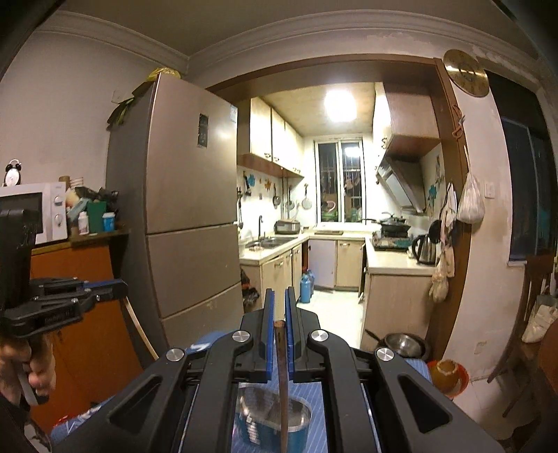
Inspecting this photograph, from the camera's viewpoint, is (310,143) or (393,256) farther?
(310,143)

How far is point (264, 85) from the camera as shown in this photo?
49.59 inches

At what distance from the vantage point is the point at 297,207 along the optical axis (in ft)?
11.209

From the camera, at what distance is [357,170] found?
3144mm

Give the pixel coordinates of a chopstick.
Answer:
(282, 376)

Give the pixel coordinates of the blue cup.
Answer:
(272, 415)

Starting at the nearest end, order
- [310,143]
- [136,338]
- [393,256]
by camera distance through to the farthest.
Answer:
[136,338] < [393,256] < [310,143]

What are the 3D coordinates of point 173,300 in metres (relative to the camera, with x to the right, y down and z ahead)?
(-0.443, 0.269, 0.805)

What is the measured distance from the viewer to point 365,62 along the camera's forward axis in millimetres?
892

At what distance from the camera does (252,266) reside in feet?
5.465

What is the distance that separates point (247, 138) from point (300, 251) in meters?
1.462

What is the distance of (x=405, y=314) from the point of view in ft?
4.132

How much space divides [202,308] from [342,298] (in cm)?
217.1

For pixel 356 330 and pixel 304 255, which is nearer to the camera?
pixel 356 330

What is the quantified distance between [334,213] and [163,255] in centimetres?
298.9

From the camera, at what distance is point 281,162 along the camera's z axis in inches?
93.28

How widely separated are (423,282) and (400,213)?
181.1 centimetres

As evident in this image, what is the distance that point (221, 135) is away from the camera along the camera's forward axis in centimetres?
101.4

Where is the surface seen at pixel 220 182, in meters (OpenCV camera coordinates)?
(-0.295, -0.283, 1.054)
